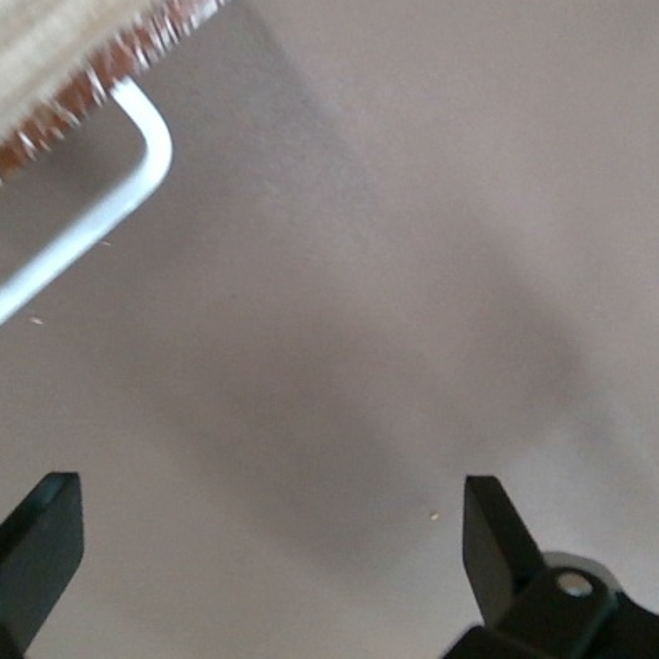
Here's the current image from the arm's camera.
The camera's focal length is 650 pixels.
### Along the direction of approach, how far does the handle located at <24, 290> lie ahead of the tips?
~177 mm

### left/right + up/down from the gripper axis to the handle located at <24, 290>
left by 141 mm and up by 33 mm

